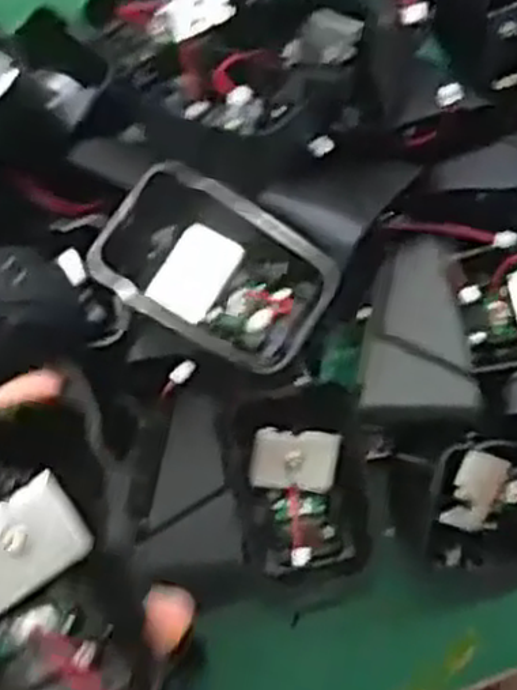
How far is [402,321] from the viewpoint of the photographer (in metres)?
0.332

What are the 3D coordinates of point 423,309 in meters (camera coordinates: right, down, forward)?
(0.054, -0.012, 0.333)

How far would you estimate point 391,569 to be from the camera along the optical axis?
14.10 inches

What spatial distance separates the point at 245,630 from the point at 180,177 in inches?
6.30

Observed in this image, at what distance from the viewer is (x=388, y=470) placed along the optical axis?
0.363 meters

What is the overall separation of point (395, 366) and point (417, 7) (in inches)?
4.59

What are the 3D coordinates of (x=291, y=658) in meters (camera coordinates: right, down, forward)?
(0.011, 0.111, 0.352)

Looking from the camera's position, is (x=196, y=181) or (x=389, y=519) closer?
(x=196, y=181)

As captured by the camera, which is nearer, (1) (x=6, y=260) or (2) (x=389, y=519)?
(1) (x=6, y=260)

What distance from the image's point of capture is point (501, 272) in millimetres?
361

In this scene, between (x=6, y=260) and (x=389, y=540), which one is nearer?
(x=6, y=260)

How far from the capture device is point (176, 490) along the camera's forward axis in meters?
0.319

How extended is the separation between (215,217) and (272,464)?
0.090 m

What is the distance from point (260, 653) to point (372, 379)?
0.106m

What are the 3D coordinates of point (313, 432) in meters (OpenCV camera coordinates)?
(0.019, 0.030, 0.347)

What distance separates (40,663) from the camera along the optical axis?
20.8 centimetres

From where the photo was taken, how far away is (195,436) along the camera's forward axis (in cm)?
32.4

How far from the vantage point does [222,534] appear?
32.7 cm

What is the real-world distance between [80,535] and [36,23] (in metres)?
0.200

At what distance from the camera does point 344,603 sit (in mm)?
355

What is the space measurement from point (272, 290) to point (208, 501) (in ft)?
0.239
